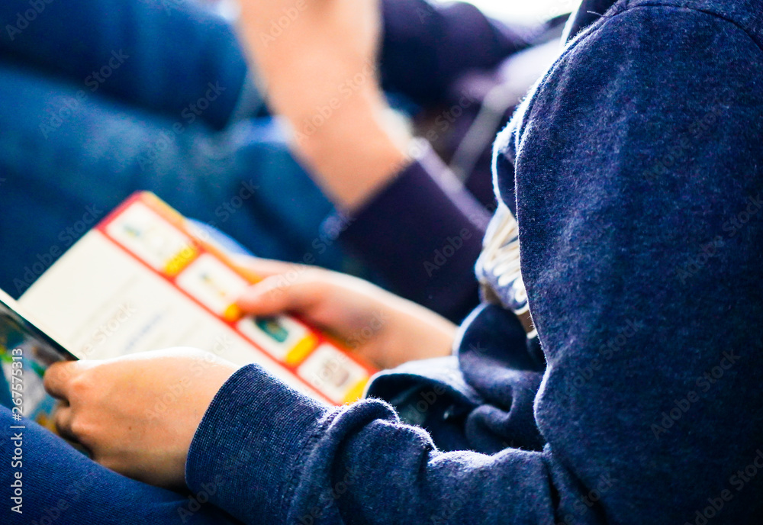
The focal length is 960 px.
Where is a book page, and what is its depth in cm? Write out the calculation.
Position in the image: (178, 304)
Opposite edges: (59, 261), (370, 374)
Size in the image = √((370 − 59)² + (374 − 261)²) = 331 px
True size ≈ 17.5 cm
Distance = focal length × true size ÷ size in the image = 960 × 17.5 ÷ 331 = 50.8 cm
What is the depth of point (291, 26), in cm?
57.8
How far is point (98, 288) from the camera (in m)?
0.498
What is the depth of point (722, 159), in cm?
37.4
